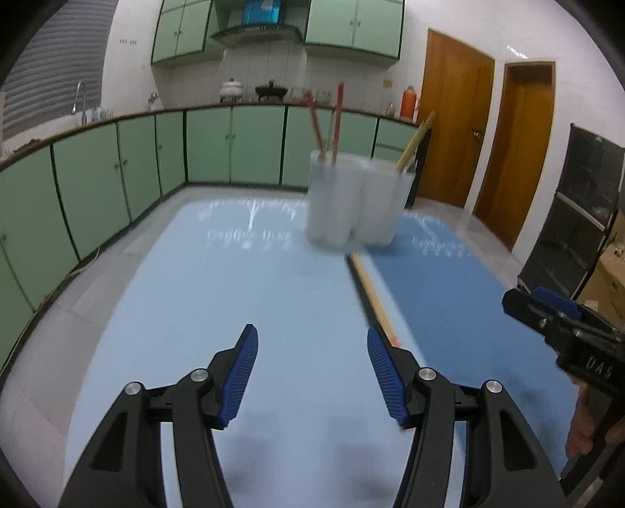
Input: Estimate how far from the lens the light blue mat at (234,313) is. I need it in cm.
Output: Around 22.8 cm.
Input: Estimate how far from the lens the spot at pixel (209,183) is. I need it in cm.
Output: Around 201.5 cm.
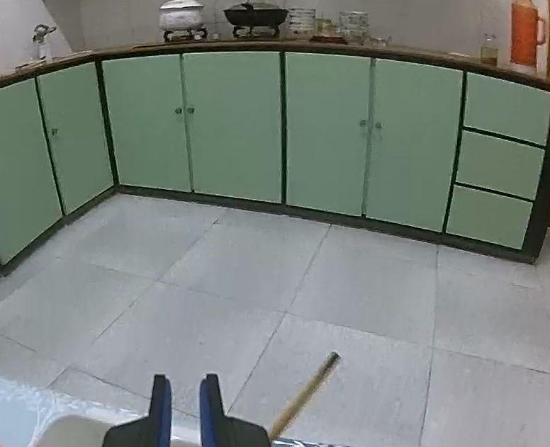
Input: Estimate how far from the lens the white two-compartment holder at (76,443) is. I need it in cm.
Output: Around 25.0 cm.
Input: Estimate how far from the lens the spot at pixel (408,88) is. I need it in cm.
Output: Around 158.2 cm.
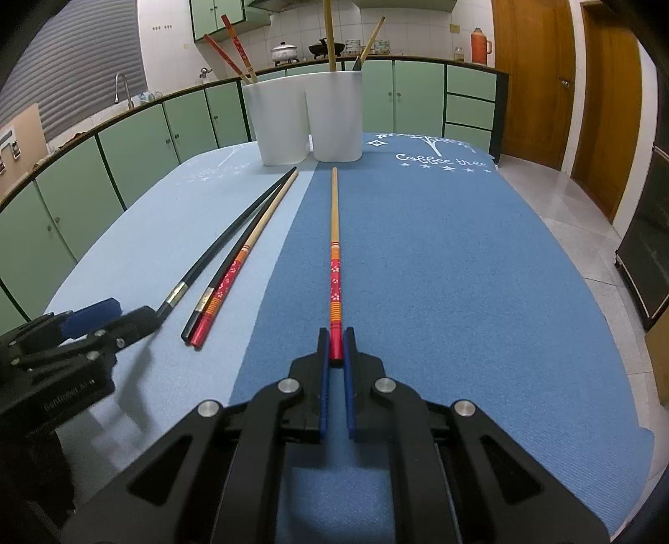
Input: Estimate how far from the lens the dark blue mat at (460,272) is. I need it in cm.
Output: Around 15.5 cm.
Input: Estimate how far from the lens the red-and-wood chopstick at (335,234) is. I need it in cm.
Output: Around 18.7 cm.
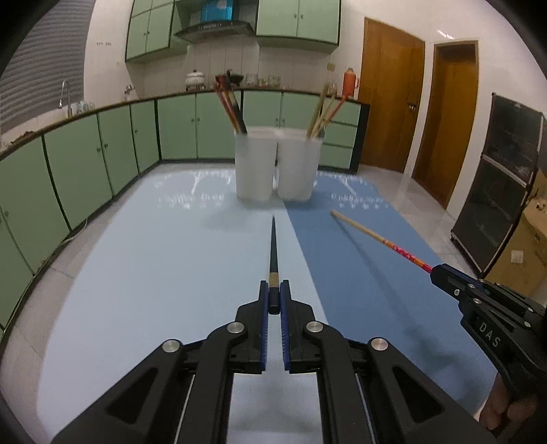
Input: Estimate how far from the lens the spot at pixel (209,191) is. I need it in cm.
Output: Around 39.6 cm.
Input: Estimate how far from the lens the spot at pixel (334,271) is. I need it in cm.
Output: Around 25.0 cm.
